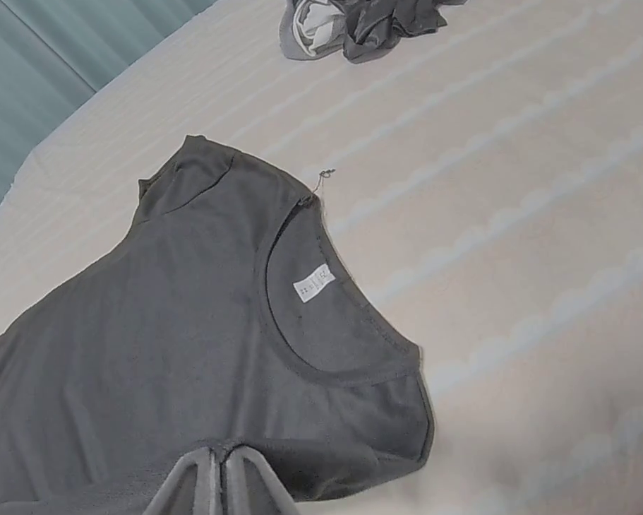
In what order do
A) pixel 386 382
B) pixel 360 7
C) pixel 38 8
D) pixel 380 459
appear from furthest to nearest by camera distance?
pixel 38 8, pixel 360 7, pixel 386 382, pixel 380 459

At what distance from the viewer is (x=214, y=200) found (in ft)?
1.309

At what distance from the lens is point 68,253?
50.7cm

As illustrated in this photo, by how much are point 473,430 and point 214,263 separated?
0.256 metres

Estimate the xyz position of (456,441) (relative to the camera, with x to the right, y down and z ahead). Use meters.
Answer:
(0.080, 0.101, 0.198)

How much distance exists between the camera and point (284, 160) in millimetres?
396

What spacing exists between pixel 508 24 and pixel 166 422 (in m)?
0.534

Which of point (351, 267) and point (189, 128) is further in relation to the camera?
point (189, 128)

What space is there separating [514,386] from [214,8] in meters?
1.258

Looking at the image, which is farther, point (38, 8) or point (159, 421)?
point (38, 8)

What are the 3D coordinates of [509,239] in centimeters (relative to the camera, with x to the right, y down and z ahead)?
(13.0, -1.2, 25.2)

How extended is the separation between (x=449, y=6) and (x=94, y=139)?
833mm

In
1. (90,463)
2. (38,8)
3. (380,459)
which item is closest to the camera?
(380,459)

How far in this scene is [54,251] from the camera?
539 millimetres

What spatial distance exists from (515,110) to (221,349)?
325mm

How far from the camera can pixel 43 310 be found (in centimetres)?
42.5

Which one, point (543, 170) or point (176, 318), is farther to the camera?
point (176, 318)

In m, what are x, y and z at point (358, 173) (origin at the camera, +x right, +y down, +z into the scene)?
(0.036, -0.077, 0.343)

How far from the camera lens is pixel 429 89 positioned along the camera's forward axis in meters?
0.367

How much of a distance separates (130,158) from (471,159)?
56.7 cm

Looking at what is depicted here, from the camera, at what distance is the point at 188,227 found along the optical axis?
39.0 cm

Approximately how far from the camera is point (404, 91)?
1.254 feet

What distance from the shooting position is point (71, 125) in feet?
3.508
